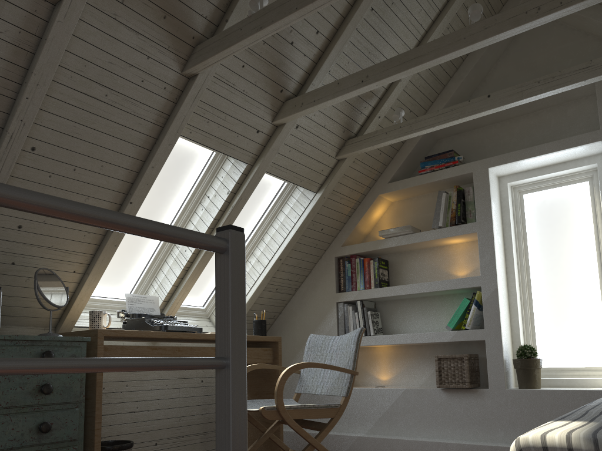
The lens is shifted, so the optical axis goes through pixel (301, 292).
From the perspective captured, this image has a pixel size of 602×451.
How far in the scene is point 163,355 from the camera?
2.68 m

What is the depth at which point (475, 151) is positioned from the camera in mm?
3401

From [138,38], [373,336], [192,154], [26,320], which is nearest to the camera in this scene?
[138,38]

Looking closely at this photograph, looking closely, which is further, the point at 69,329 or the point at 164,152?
the point at 69,329

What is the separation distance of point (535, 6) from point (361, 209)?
1.84 metres

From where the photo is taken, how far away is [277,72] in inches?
99.0

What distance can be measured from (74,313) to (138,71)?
129 cm

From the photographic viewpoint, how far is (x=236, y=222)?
11.2ft

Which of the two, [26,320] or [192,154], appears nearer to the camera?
[26,320]

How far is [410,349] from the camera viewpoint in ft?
11.6

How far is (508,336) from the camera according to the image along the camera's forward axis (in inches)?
122

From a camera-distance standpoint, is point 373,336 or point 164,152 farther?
point 373,336

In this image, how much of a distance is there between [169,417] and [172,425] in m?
0.06

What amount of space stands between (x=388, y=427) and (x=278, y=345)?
2.93ft

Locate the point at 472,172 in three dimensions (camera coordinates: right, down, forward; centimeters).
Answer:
(106, -74, 319)

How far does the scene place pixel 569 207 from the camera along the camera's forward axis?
318cm

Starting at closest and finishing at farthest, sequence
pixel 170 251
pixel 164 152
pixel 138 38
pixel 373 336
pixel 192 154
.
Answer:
pixel 138 38 → pixel 164 152 → pixel 192 154 → pixel 170 251 → pixel 373 336

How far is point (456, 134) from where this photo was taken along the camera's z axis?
3.49 metres

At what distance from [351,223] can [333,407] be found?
1722mm

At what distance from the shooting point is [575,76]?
2.39 m

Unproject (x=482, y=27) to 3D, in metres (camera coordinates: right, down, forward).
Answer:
(0.72, -1.06, 2.05)

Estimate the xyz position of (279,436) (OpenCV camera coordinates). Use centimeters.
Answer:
(-14, 91, 329)

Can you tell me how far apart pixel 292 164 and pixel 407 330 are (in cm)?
140
